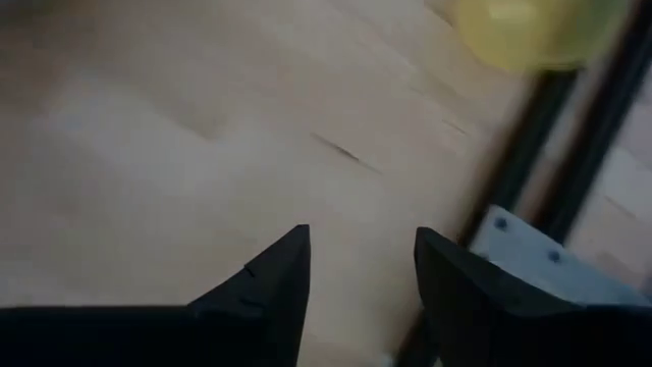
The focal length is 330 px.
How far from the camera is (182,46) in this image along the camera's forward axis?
21.8 cm

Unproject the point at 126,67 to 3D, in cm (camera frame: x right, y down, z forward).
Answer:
(-12.9, -7.6, 21.1)

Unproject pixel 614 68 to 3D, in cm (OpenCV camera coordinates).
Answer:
(23.2, -9.4, 26.5)

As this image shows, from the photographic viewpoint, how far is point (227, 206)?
0.733 ft

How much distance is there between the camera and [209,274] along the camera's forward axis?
0.727ft

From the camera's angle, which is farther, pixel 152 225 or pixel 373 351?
pixel 373 351

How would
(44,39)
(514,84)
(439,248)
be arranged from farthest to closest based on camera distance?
(514,84) → (44,39) → (439,248)

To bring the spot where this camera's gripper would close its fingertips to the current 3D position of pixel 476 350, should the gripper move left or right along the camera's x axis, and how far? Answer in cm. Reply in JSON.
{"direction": "right", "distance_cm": 2.0}

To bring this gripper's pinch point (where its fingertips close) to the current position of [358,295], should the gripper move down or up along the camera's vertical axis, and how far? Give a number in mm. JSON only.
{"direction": "down", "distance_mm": 61}

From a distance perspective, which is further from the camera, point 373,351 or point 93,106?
point 373,351

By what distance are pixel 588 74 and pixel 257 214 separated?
0.28 meters

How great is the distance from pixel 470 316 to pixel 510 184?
20.9 cm

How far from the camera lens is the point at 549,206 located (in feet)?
0.83

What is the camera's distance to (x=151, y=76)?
0.21 metres

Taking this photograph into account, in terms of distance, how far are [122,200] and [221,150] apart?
0.07 metres

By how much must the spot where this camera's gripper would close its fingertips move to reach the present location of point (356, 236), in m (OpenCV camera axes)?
(0.010, 0.018, 0.130)

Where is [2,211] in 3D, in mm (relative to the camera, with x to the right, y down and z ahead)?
(-198, 16, 200)

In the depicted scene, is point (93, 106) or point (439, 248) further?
point (93, 106)

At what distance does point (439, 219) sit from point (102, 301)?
0.24 meters

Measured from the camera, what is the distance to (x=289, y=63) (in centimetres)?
23.0

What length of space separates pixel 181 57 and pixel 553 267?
0.30 meters

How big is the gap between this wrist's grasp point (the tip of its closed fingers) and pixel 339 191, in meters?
0.13

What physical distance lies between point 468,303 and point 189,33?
0.23 m

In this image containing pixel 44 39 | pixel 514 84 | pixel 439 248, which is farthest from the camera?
pixel 514 84

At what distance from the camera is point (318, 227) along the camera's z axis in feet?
0.77

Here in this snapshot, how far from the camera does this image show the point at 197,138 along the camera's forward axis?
0.720ft

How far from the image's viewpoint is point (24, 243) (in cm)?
20.2
